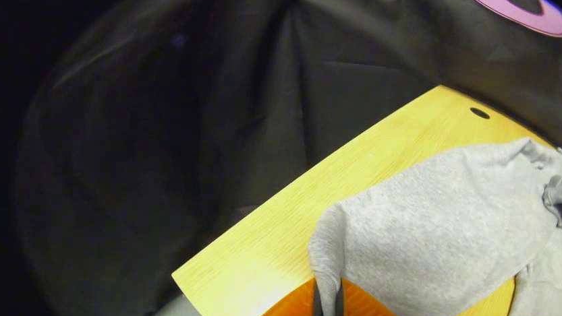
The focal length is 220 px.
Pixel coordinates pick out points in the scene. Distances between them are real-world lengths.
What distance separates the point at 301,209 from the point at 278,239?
0.129 feet

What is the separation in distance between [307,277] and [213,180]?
52.6 centimetres

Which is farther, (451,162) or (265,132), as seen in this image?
(265,132)

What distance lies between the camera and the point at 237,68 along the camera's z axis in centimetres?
47.9

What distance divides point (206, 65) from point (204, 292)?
466 millimetres

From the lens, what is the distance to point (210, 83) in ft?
1.51

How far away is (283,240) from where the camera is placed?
0.17 meters

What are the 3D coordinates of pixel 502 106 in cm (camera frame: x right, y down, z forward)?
(54.7, -19.6, 32.2)

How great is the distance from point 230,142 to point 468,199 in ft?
1.83

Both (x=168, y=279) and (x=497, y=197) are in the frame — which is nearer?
(x=497, y=197)

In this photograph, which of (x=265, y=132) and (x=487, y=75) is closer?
(x=487, y=75)

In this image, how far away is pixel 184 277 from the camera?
0.15 metres

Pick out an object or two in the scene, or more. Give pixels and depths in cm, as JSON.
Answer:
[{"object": "grey garment", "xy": [453, 230], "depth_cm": 13.5}]

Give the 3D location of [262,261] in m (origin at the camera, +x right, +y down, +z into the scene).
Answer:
(-0.019, 0.093, 0.156)

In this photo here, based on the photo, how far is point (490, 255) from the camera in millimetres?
103

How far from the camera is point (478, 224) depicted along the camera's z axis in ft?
0.43

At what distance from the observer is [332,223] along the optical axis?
16.3 centimetres

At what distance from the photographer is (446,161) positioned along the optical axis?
0.20 meters
